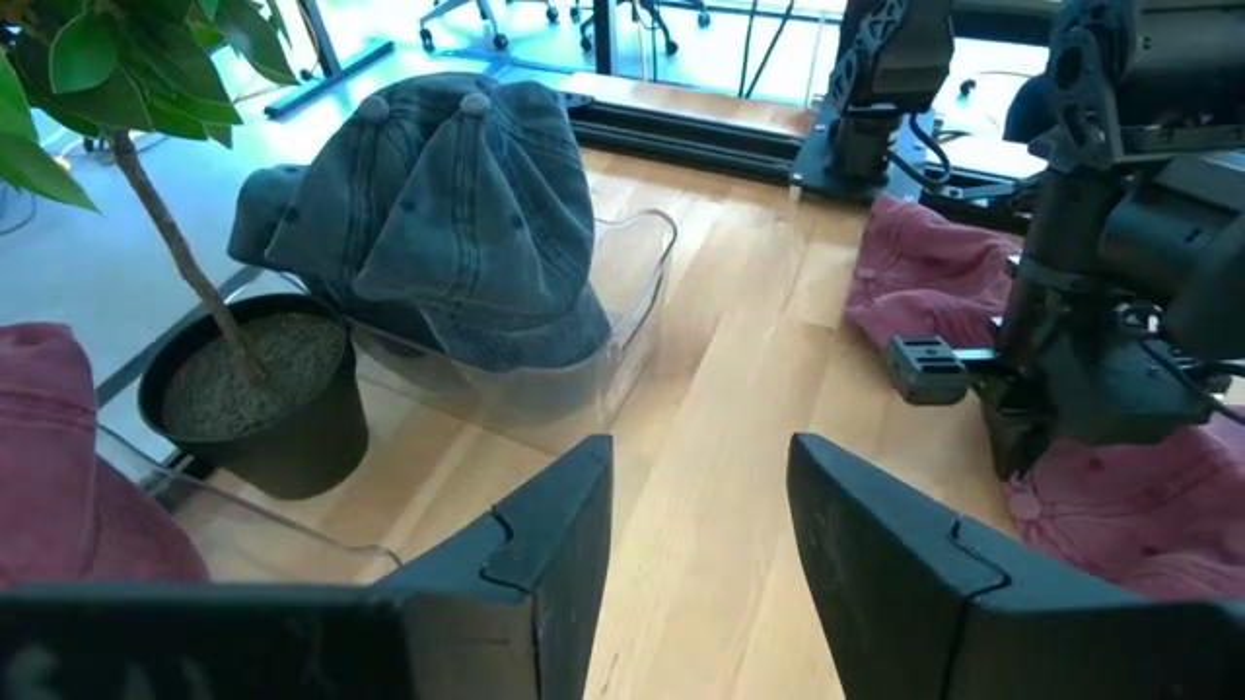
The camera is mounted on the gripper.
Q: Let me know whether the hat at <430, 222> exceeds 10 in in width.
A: no
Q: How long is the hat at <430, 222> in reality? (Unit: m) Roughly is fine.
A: 0.23 m end to end.
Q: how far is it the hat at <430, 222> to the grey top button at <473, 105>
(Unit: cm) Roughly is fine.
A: That's roughly 7 cm.
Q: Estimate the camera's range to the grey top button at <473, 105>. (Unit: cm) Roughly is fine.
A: Its depth is about 36 cm.
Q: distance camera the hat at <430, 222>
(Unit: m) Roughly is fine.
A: Somewhere near 0.34 m.
